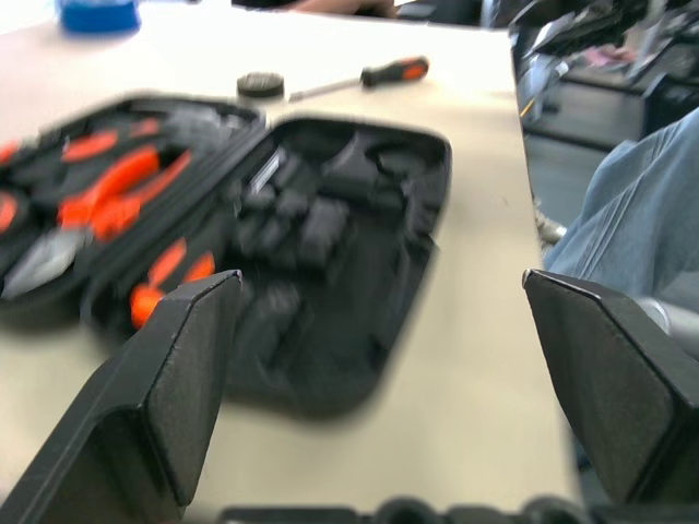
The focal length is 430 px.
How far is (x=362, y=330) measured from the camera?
7.50 inches

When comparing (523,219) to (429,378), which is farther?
(523,219)

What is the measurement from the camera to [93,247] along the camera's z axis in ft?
0.708

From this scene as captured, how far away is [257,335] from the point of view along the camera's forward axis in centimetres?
18.0

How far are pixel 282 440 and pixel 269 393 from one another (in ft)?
0.076

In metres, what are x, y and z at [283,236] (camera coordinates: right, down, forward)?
(-0.036, -0.015, 0.234)

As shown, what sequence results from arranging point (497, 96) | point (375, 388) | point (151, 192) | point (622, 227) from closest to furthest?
point (375, 388), point (151, 192), point (497, 96), point (622, 227)

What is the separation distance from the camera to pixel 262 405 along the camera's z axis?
0.580 ft

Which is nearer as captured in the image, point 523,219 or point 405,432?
point 405,432

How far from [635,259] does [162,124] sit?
0.823 metres

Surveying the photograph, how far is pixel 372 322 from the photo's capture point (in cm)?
19.0

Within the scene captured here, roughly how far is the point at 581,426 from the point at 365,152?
25.8 centimetres

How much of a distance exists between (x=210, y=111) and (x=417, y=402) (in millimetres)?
289

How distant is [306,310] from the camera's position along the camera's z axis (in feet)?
0.663

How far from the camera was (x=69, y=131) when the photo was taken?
0.311 metres

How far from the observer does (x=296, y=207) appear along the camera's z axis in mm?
251

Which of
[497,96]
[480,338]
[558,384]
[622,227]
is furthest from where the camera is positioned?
[622,227]

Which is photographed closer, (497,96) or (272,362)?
(272,362)

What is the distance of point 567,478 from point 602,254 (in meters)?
0.812

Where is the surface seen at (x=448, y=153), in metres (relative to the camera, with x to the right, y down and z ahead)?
(0.068, -0.077, 0.299)

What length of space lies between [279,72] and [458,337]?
0.432 m

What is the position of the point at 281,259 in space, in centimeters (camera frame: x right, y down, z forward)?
(-3.6, -0.3, 22.5)

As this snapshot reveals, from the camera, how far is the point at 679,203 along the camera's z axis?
2.543 feet
